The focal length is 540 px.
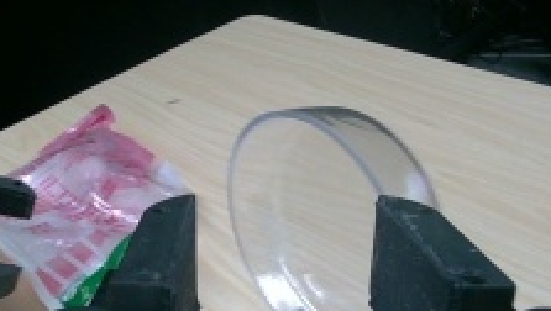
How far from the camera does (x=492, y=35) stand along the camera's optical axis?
6.389 feet

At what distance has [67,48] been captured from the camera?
49.75 inches

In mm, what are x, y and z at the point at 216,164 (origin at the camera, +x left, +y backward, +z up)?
(51, -453, -8)

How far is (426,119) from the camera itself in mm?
479

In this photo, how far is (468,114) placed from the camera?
0.480m

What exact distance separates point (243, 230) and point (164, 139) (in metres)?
0.321

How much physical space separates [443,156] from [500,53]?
165.6 centimetres

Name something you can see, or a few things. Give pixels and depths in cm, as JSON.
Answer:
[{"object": "packet", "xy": [75, 198], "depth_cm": 35.6}]

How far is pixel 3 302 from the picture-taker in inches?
13.46

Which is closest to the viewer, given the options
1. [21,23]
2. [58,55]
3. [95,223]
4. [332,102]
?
[95,223]

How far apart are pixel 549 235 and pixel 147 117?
36.3 cm

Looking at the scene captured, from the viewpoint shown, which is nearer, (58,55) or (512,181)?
(512,181)

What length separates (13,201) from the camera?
280 mm

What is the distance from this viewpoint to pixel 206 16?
67.57 inches

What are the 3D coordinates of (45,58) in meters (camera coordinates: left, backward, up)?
(0.524, -1.211, 0.221)

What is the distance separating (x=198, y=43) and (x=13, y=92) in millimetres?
678

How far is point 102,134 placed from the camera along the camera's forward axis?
42.9 centimetres

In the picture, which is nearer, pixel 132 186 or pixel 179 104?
pixel 132 186
